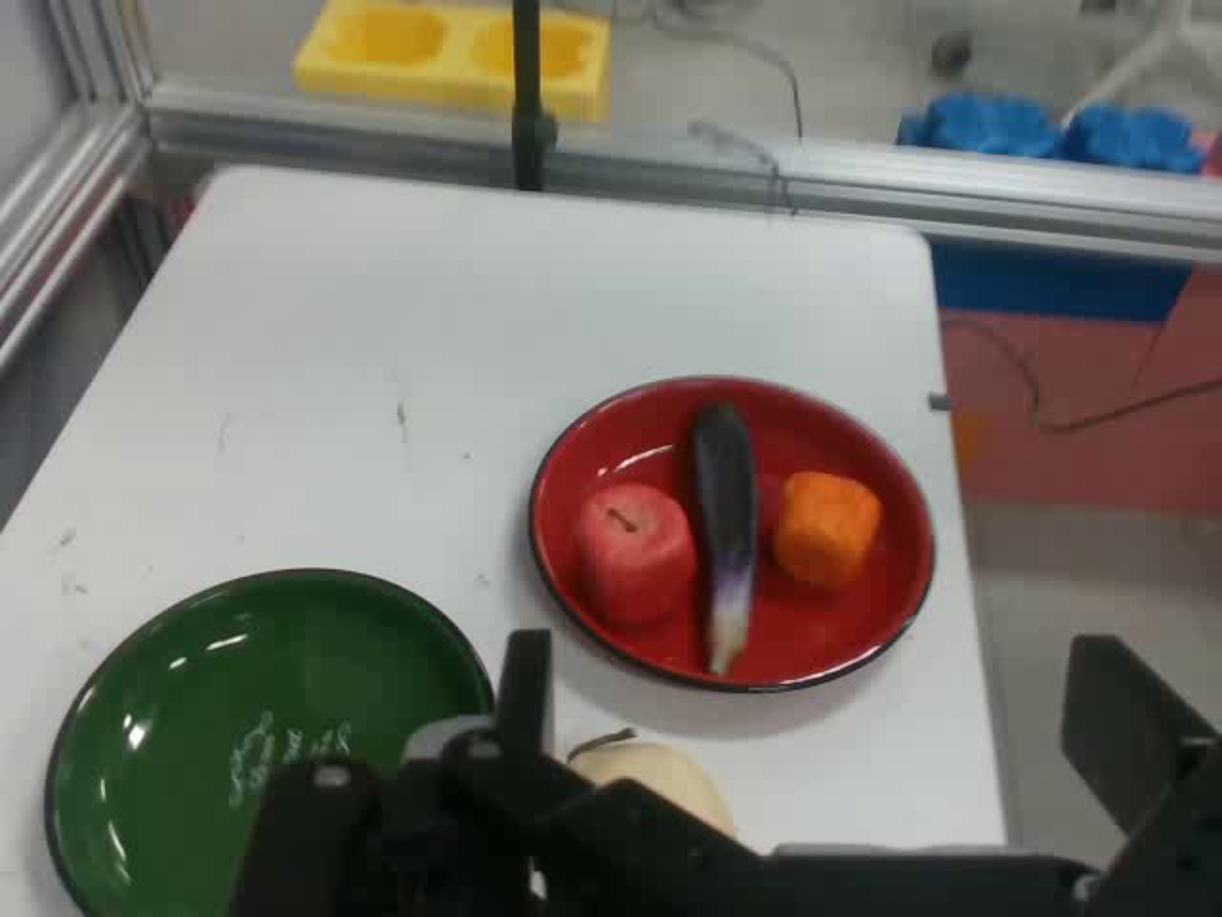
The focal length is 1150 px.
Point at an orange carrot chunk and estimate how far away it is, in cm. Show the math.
Pixel: (825, 528)
Endpoints: (808, 584), (839, 476)
Span in pixels = sqrt((839 - 808)^2 + (584 - 476)^2) = 112 px
Real span ≈ 6.7 cm
Distance = focal length * real span / span in pixels = 1150 * 6.7 / 112 = 68.8 cm
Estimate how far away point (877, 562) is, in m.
0.70
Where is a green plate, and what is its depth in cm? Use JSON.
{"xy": [249, 746], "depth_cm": 60.8}
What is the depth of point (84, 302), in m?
1.09
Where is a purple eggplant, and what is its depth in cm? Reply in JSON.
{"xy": [724, 528], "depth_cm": 69.0}
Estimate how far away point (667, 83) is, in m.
2.59
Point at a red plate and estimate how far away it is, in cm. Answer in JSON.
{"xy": [841, 631], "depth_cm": 67.4}
